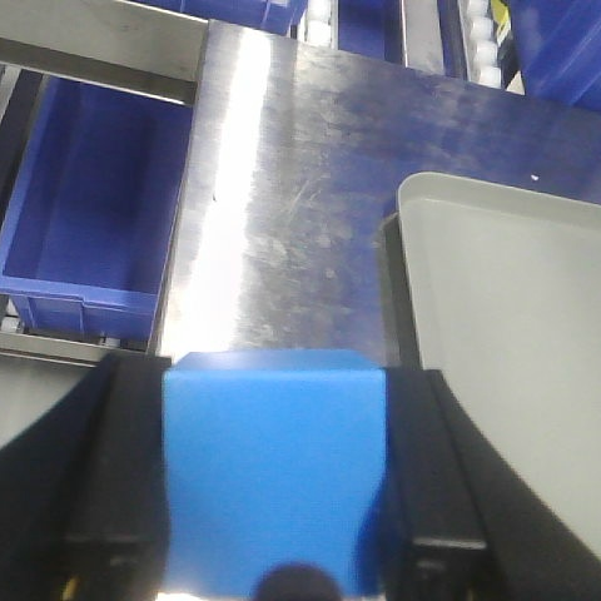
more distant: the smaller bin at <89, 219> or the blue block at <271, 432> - the smaller bin
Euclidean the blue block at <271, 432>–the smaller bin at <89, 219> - 39.8in
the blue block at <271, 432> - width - 1.3in
